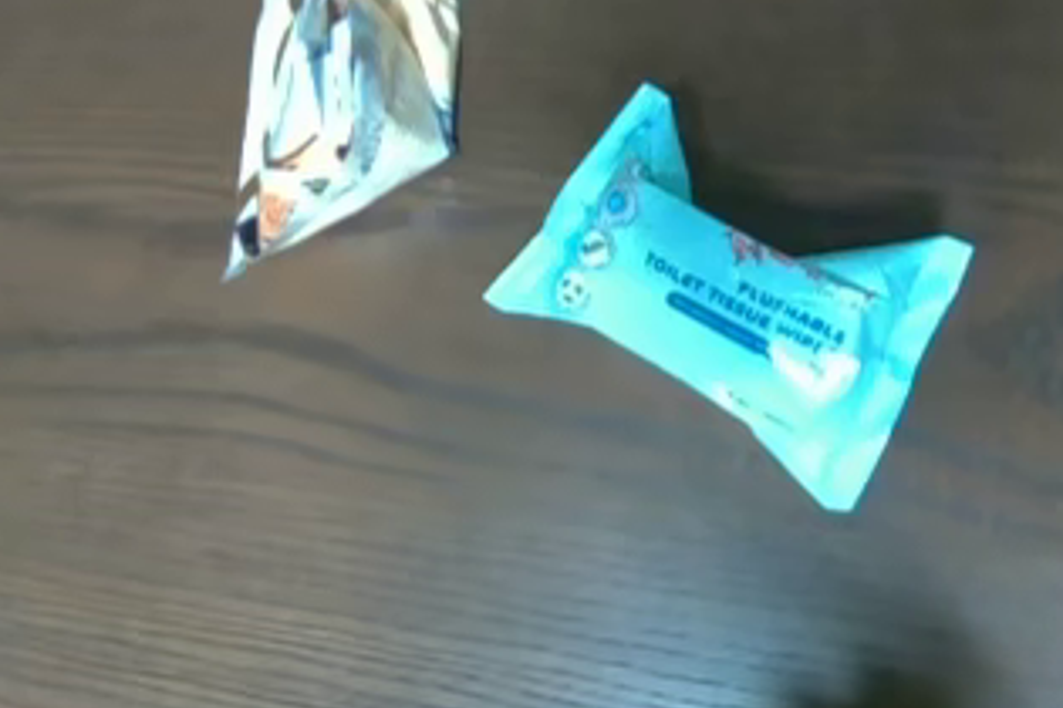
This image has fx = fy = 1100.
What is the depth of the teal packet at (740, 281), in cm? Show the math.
True size: about 11.6 cm
Endpoints: (570, 179), (909, 382)
Size in pixels = sqrt((909 - 570)^2 + (382 - 179)^2) = 395 px
Depth = focal length * true size / size in pixels = 1100 * 11.6 / 395 = 32.3 cm
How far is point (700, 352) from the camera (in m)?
0.32
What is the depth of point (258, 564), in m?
0.39
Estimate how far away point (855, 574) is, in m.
0.33
